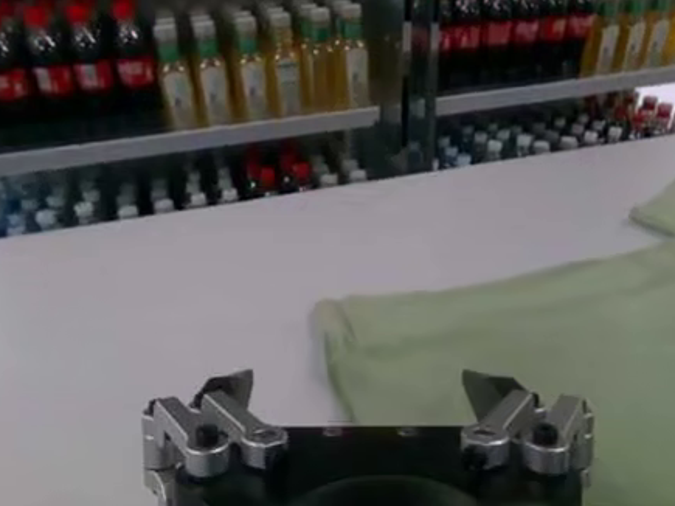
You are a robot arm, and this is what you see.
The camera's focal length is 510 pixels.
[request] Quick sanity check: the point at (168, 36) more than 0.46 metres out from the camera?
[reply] Yes.
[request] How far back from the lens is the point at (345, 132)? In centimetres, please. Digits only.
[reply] 129.3
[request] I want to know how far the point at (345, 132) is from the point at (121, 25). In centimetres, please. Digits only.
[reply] 56.8
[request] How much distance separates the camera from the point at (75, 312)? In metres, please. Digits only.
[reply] 0.401
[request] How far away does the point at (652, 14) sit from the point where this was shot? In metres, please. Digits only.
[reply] 1.215
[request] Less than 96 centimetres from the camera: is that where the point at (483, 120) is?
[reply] No.
